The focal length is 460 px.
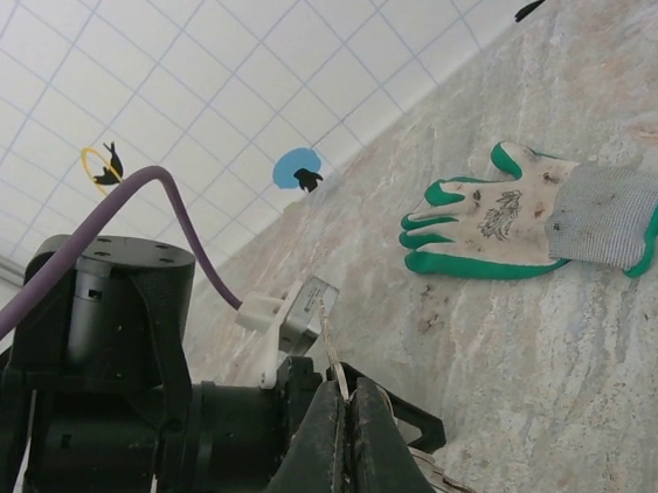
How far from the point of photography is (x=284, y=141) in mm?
702

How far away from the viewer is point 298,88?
0.644 meters

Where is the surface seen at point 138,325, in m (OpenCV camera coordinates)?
(-0.081, 0.034, 0.197)

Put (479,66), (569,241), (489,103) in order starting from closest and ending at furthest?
1. (569,241)
2. (489,103)
3. (479,66)

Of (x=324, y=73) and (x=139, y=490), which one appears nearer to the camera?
(x=139, y=490)

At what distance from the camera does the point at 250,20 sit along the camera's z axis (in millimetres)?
587

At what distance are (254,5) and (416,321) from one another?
0.451 m

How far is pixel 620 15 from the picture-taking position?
39.7 cm

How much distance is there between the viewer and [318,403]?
0.266 ft

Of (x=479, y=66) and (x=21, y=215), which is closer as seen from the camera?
(x=479, y=66)

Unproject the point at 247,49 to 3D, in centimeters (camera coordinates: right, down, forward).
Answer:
(-11.0, -26.5, 61.1)

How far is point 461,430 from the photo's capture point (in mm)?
287

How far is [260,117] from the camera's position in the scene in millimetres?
676

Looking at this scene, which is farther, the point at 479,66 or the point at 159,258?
the point at 479,66

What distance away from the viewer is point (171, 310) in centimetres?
20.2

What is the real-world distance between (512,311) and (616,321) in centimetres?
6.7

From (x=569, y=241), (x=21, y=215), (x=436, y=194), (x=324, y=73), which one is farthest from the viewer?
(x=21, y=215)

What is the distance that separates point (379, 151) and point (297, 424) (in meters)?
0.454

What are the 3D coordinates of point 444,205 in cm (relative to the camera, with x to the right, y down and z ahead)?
(9.8, -3.5, 38.7)

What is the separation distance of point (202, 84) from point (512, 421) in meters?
0.581

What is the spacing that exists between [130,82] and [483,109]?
48.7 cm

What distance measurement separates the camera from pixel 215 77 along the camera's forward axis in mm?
640

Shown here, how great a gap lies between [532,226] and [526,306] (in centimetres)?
5.5
